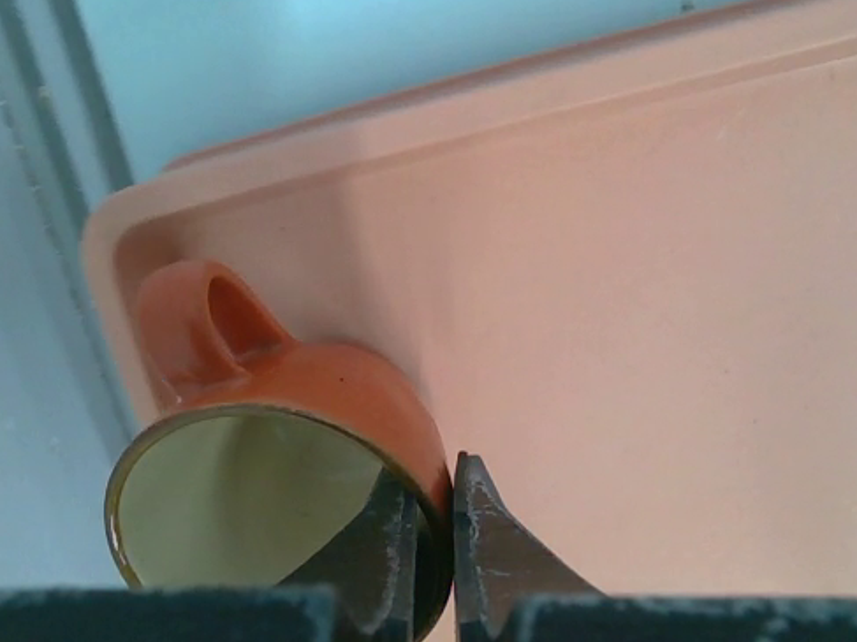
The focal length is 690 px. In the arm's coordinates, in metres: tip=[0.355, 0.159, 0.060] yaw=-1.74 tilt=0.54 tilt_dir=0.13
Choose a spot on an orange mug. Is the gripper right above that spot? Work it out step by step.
Orange mug: at (303, 417)
Where the gripper would land: (461, 416)
Error right in the picture ≈ -0.017 m
Error up in the picture ≈ 0.026 m
Picture right, in the arm's axes = (cos(yaw), sin(yaw)) = (cos(-1.74), sin(-1.74)) = (-0.168, -0.986)
Picture up, in the arm's axes = (-sin(yaw), cos(yaw)) = (0.986, -0.168)
Move = error right × picture right + error up × picture up = -0.017 × (-0.168, -0.986) + 0.026 × (0.986, -0.168) = (0.028, 0.012) m
Target = tip + move = (0.355, 0.159) + (0.028, 0.012) = (0.383, 0.171) m
Length of the move = √(0.028² + 0.012²) = 0.030 m
Lined up (within 0.02 m)? 0.030 ≥ 0.02, so no
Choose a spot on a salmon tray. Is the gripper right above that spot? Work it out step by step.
Salmon tray: at (725, 312)
Where the gripper would land: (461, 416)
Error right in the picture ≈ 0.061 m
Error up in the picture ≈ 0.029 m
Picture right, in the arm's axes = (cos(yaw), sin(yaw)) = (cos(-1.74), sin(-1.74)) = (-0.168, -0.986)
Picture up, in the arm's axes = (-sin(yaw), cos(yaw)) = (0.986, -0.168)
Move = error right × picture right + error up × picture up = 0.061 × (-0.168, -0.986) + 0.029 × (0.986, -0.168) = (0.018, -0.065) m
Target = tip + move = (0.355, 0.159) + (0.018, -0.065) = (0.373, 0.094) m
Length of the move = √(0.018² + (-0.065)²) = 0.067 m
Lined up (within 0.02 m)? 0.067 ≥ 0.02, so no
